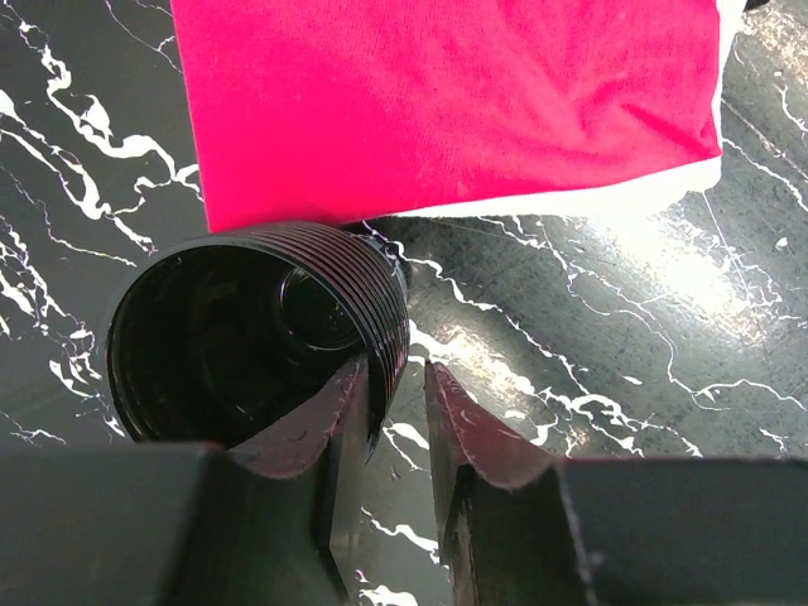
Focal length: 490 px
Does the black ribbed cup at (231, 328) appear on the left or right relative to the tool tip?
left
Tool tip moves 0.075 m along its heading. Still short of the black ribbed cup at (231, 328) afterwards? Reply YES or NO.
NO
